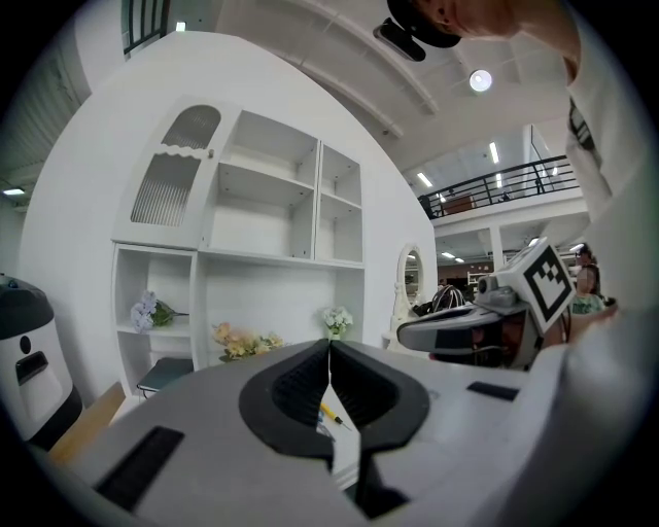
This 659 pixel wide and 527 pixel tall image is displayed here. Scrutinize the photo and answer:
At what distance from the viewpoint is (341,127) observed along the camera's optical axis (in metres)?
1.16

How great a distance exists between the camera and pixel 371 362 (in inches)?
2.72

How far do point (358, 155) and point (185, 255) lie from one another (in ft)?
4.84

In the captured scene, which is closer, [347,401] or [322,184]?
[347,401]

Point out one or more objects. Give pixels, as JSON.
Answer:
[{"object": "yellow pen", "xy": [330, 415]}]

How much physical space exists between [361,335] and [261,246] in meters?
0.68

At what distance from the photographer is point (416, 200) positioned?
6.114 ft

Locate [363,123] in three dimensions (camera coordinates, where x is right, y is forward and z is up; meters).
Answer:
(1.104, 3.858, 4.452)

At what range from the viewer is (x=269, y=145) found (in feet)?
2.29

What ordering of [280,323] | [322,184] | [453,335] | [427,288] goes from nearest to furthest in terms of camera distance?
[453,335] < [280,323] < [322,184] < [427,288]

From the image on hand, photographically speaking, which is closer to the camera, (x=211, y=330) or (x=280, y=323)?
(x=211, y=330)

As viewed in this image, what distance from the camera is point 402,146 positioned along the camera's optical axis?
4.14 meters

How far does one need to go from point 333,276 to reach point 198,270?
2.334 feet

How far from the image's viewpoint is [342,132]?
1.16m

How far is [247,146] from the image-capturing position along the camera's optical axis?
0.68 m

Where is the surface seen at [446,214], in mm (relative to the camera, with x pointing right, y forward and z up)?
(3255, 3612, 1360)

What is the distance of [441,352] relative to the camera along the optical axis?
0.397 feet

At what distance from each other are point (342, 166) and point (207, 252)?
0.85 metres
